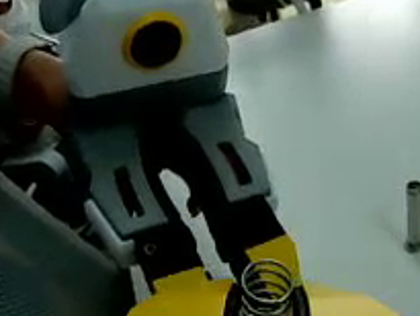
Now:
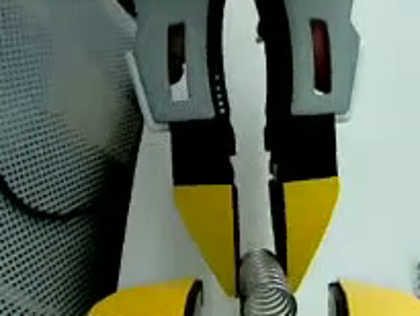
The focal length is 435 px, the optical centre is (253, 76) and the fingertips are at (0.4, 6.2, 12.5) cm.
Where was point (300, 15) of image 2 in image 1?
[210, 143]
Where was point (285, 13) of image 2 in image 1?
[200, 146]
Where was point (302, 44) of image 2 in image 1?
[218, 159]
